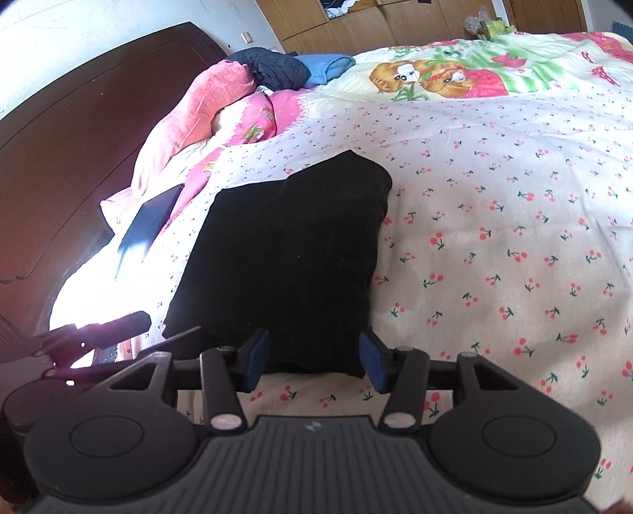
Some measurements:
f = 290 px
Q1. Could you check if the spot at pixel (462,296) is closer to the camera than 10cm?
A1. No.

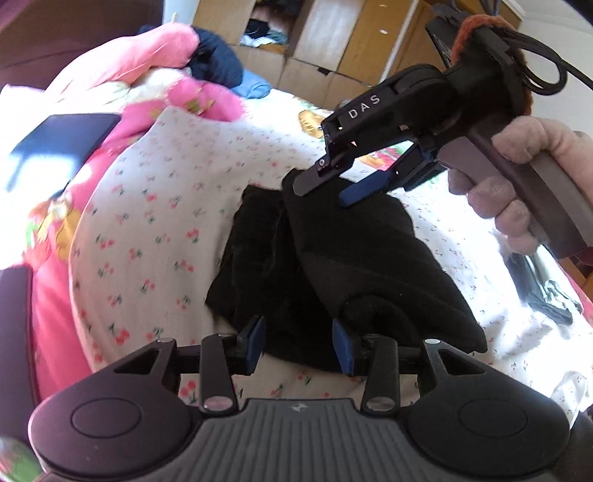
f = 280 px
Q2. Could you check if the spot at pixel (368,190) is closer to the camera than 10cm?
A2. No.

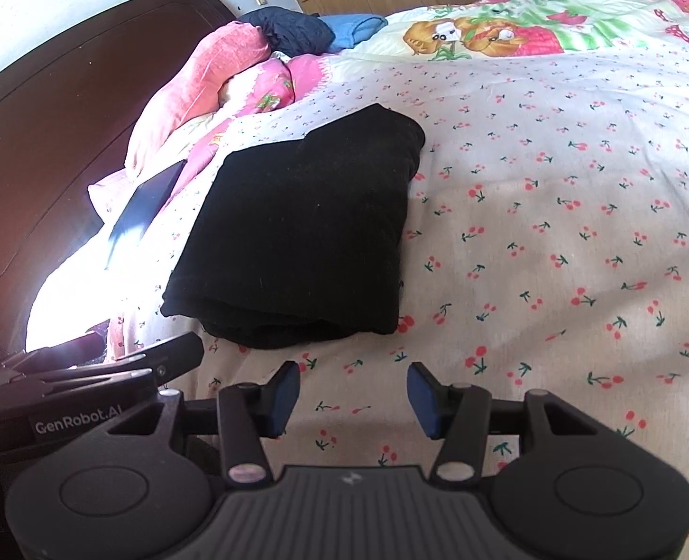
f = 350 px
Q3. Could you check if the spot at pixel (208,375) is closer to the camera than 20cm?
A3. No.

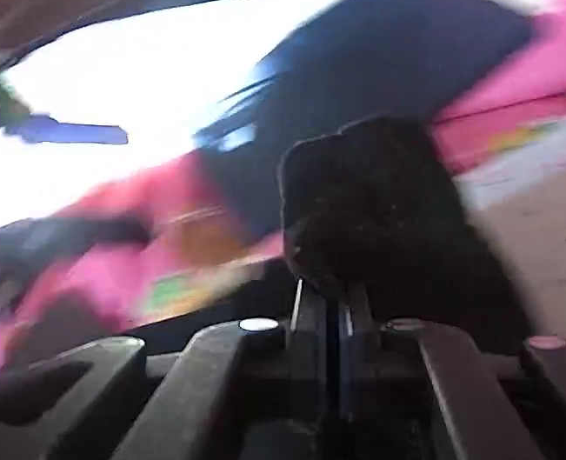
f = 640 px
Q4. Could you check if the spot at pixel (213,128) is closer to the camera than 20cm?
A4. No.

